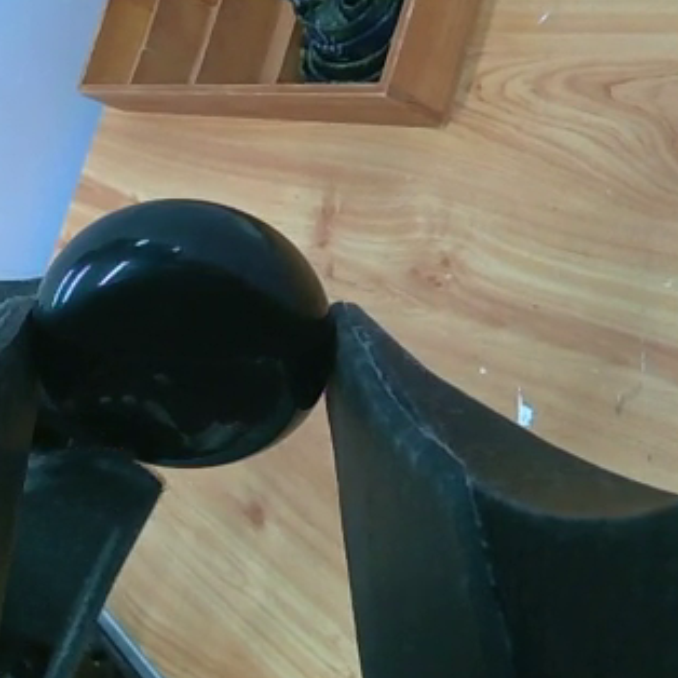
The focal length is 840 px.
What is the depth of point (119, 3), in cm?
68.3
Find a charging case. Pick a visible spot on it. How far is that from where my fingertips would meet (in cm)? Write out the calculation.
Where the fingertips would meet: pixel (183, 327), depth ≈ 14.9 cm
Charging case: pixel (180, 331), depth ≈ 13.1 cm
Forward = object depth - fingertip depth = 13.1 - 14.9 = -1.8 cm
Right of the fingertips ≈ 0.0 cm
Down from the fingertips ≈ -0.2 cm
Total distance = sqrt(forward^2 + right^2 + down^2) = sqrt((-1.8)^2 + 0.0^2 + (-0.2)^2) = 1.8 cm
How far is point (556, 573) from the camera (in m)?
0.052
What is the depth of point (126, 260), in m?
0.125
